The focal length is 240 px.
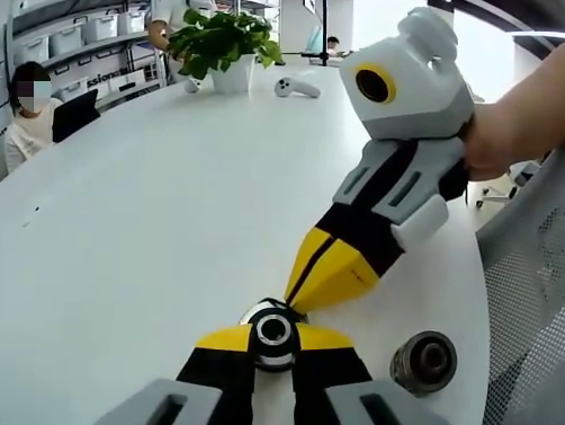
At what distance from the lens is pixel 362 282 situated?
0.114 meters

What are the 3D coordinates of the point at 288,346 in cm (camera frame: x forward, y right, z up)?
(11.6, 0.3, -7.4)

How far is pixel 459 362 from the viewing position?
10.8 cm

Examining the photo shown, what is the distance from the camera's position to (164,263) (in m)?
0.179

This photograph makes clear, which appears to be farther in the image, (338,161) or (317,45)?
(317,45)

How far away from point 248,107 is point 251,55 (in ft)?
0.845

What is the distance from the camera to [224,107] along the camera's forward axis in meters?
0.542

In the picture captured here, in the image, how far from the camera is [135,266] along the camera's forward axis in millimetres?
174

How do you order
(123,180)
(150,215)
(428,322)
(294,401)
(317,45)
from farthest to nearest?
(317,45), (123,180), (150,215), (428,322), (294,401)

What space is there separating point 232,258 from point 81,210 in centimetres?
23.6

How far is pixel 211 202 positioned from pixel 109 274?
12.8 centimetres

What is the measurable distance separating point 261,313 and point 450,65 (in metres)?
0.183

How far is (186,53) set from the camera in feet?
1.850

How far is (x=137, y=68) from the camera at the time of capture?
196.0cm

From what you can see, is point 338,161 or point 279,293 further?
point 338,161

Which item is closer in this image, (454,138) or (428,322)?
(454,138)

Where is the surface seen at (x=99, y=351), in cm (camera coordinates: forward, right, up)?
(11.1, -13.3, -9.9)

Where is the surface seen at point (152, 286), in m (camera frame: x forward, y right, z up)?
(0.160, -0.102, -0.058)

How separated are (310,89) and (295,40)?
467.2 cm

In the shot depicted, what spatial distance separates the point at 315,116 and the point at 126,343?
1.615 ft

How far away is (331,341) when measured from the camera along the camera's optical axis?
8.6 centimetres

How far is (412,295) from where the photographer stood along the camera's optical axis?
156mm

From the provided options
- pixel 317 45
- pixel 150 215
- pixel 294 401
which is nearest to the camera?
pixel 294 401
